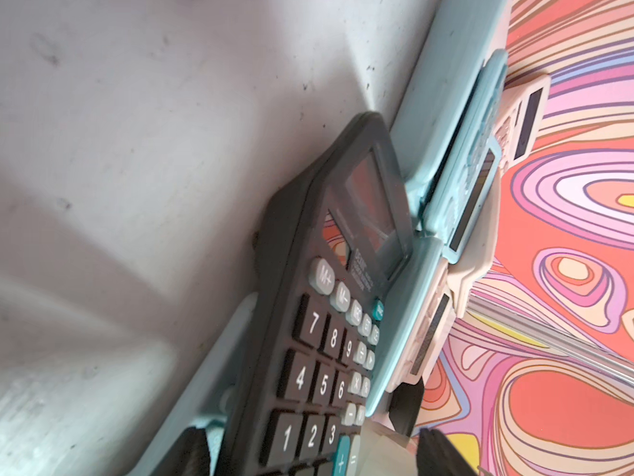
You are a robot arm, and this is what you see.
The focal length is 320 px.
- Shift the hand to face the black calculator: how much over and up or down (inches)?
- Right by 0.0 inches, up by 1.6 inches
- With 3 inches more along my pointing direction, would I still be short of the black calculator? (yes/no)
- No
